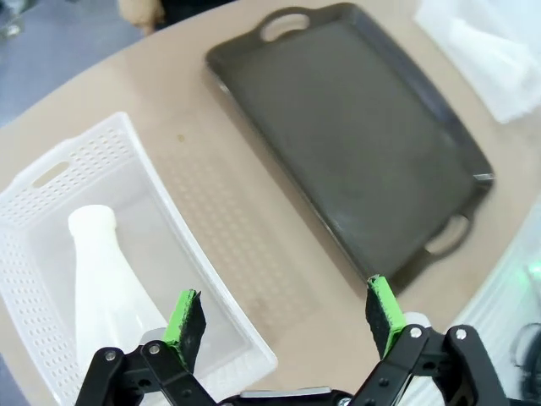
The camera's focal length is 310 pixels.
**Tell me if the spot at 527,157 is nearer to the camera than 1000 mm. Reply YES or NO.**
YES.

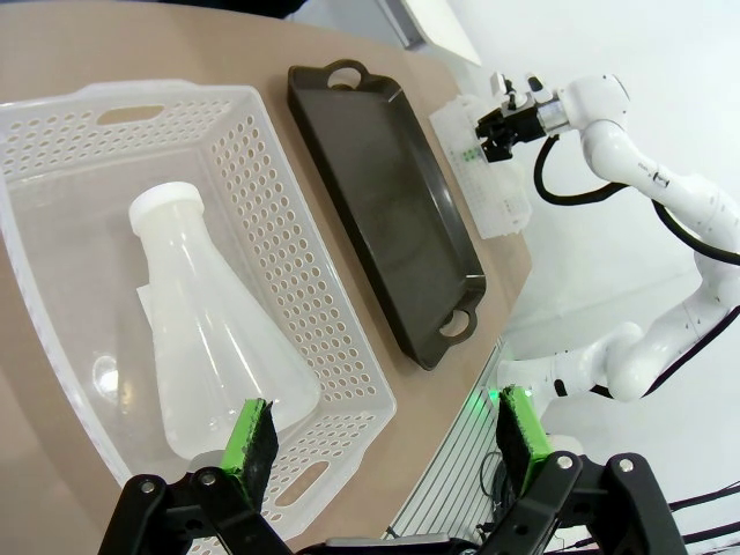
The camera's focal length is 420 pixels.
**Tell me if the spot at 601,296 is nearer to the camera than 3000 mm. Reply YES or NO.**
YES.

